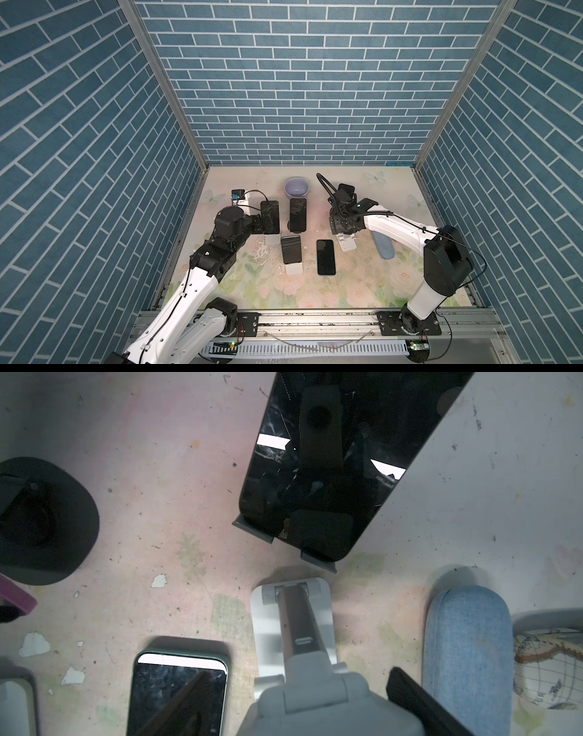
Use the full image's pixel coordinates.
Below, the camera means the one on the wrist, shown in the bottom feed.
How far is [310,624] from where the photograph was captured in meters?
0.117

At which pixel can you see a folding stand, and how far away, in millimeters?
[266, 630], 169 millimeters

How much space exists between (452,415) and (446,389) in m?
0.145

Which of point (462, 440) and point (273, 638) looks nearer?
point (273, 638)

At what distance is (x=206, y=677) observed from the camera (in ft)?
0.303

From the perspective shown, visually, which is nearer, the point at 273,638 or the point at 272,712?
the point at 272,712

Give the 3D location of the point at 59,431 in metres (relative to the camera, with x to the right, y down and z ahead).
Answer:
(-0.173, -0.090, 0.151)

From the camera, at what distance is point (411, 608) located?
191 millimetres

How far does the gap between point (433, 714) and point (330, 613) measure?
111 millimetres

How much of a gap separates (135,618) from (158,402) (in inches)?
6.23

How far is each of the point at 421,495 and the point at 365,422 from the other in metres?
0.127

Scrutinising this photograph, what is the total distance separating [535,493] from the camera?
20.2 cm

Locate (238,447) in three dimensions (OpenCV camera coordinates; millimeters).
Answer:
(-47, -87, 166)

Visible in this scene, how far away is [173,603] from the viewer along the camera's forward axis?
0.544 feet

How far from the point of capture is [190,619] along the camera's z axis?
0.168 meters

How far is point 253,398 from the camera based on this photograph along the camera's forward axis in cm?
16.6

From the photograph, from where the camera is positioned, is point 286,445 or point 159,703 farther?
point 159,703

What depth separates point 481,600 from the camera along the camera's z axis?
6.57 inches
